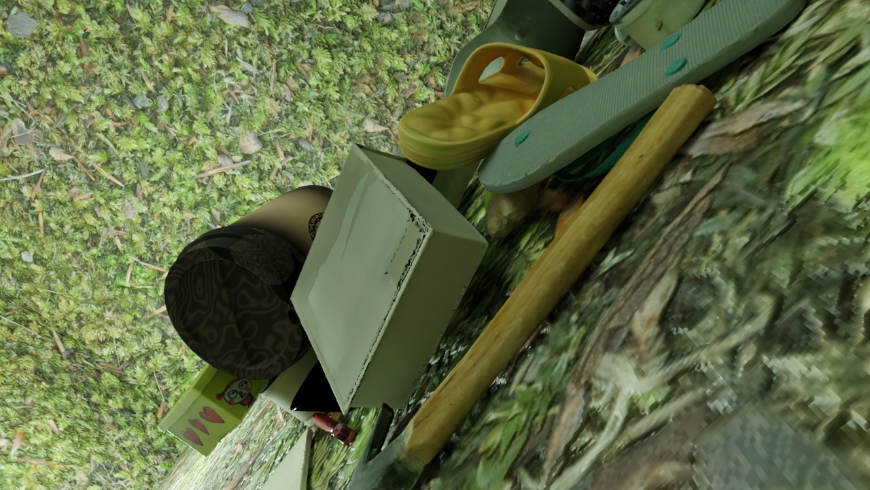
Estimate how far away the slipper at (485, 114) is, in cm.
60.8
